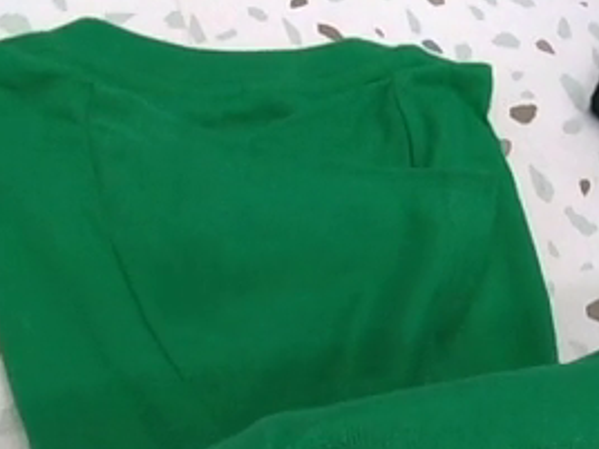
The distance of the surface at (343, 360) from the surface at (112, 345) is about 8.7 cm.
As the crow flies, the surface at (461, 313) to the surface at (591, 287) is 8.4 cm.
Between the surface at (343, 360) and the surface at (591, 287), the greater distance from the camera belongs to the surface at (591, 287).
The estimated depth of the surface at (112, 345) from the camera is 30.0 cm.
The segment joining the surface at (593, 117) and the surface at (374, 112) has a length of 14.0 cm.
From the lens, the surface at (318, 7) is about 42.7 cm away.
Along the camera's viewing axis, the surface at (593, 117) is 46.6 cm out.
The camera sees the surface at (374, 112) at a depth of 39.5 cm.
